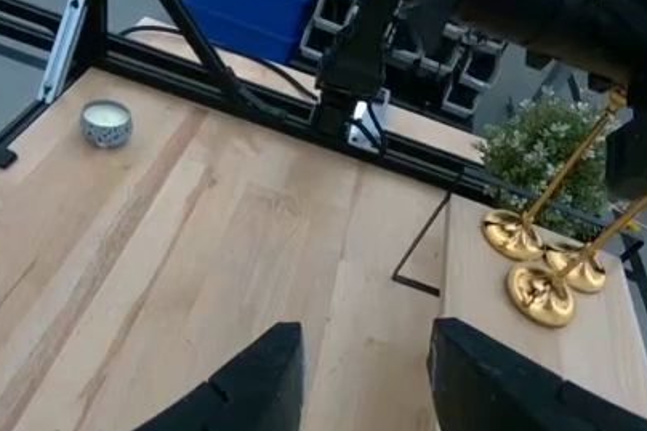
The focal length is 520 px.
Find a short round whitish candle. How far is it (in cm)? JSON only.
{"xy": [106, 120], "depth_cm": 64.1}
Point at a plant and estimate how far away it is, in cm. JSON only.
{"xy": [529, 145], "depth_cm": 61.8}
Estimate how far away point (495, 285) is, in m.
0.468
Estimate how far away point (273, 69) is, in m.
0.892
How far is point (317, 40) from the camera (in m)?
2.401
